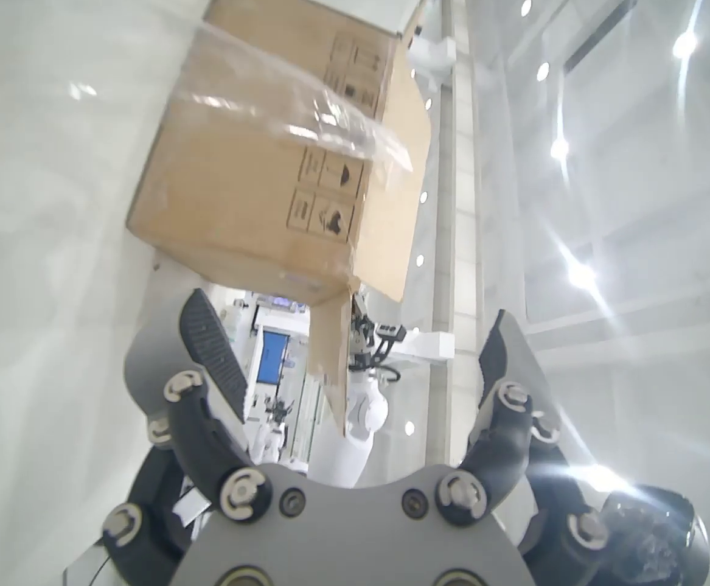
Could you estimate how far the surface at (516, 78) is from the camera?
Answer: It's about 7.21 m away.
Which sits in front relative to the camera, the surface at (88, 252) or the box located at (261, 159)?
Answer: The surface at (88, 252) is closer to the camera.
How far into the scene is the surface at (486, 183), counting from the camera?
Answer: Estimated at 7.84 m.
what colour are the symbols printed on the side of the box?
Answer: the printed symbols are black.
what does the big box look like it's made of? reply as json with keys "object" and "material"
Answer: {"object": "box", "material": "cardboard"}
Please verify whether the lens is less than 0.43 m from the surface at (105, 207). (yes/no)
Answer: Yes
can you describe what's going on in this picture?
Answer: an open gripper is in the foreground, with a box that has loose flaps and some clear plastic on it up ahead. behind it is a bright indoor space with lights on the ceiling and what looks like robotic equipment. the view seems to be tilted or turned on its side.
